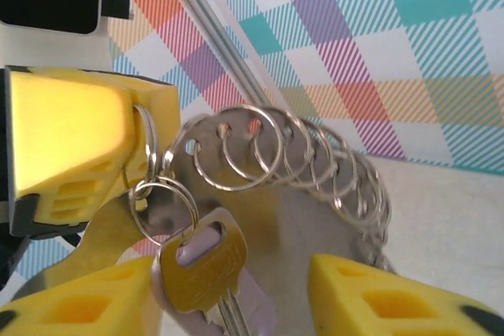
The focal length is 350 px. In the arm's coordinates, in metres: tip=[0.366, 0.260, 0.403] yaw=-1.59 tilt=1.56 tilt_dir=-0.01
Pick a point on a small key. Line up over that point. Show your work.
Small key: pixel (202, 285)
Going straight down, the gripper lands at: (234, 272)
Gap right in the image ≈ -0.007 m
Gap up in the image ≈ -0.004 m
Image right, in the arm's axes = (cos(yaw), sin(yaw)) = (cos(-1.59), sin(-1.59)) = (-0.019, -1.000)
Image up, in the arm's axes = (-sin(yaw), cos(yaw)) = (1.000, -0.019)
Move = gap right * image right + gap up * image up = -0.007 * (-0.019, -1.000) + (-0.004) * (1.000, -0.019) = (-0.004, 0.007) m
New position = tip + move = (0.366, 0.260) + (-0.004, 0.007) = (0.362, 0.267) m
Length of the move = sqrt((-0.004)^2 + 0.007^2) = 0.008 m
Lined up before moving (within 0.02 m)? 0.008 < 0.02, so yes
